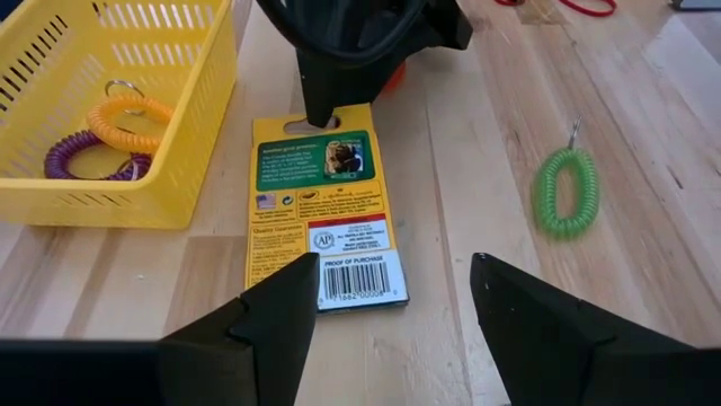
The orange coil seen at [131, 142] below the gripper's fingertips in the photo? No.
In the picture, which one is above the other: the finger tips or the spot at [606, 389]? The finger tips appear above the spot at [606, 389] in the picture.
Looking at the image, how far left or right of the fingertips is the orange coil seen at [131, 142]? 135 millimeters to the left to line up with the orange coil seen at [131, 142].
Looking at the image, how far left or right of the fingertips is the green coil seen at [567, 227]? 96 millimeters to the right to line up with the green coil seen at [567, 227].
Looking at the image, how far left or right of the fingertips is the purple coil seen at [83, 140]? 169 millimeters to the left to line up with the purple coil seen at [83, 140].
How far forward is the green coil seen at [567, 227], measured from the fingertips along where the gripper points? About 76 millimeters.
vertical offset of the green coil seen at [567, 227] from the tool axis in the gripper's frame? In gripper coordinates, the vertical correction needed to align with the green coil seen at [567, 227] is 21 millimeters down.
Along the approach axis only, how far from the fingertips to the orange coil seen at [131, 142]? Close to 100 millimeters.
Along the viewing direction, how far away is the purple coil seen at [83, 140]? About 207 millimeters.
